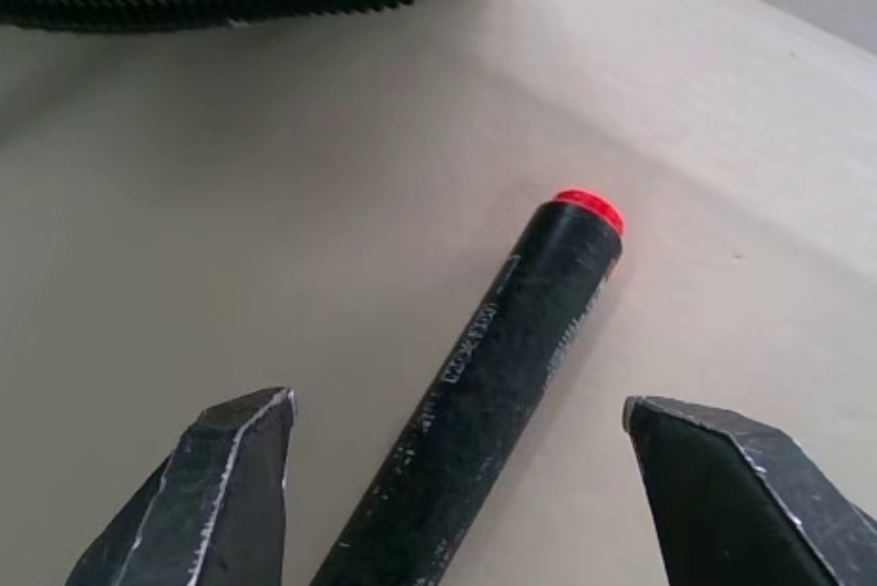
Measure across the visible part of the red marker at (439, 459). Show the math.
Real size ≈ 1.8 cm
Opposite edges: (399, 437), (490, 488)
Apparent size = √((490 - 399)² + (488 - 437)²) = 104 px
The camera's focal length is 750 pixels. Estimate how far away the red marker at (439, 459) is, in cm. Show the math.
Depth = focal length · real size / apparent size = 750 · 1.8 / 104 = 13.0 cm
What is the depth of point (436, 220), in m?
0.153
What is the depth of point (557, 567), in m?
0.129
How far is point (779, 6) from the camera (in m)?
0.175
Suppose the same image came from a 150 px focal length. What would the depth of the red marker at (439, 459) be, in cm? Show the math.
Depth = focal length · real size / apparent size = 150 · 1.8 / 104 = 2.6 cm
